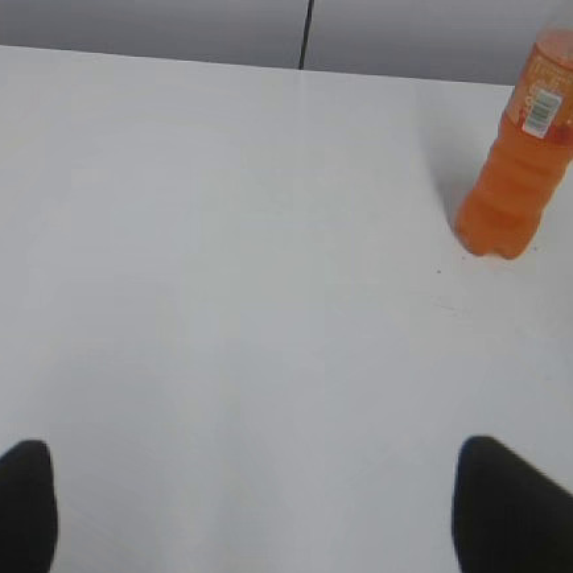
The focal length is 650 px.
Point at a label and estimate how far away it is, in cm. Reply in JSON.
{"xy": [559, 102], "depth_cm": 43.8}
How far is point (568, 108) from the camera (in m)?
0.44
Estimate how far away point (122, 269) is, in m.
0.48
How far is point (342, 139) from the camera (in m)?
0.62
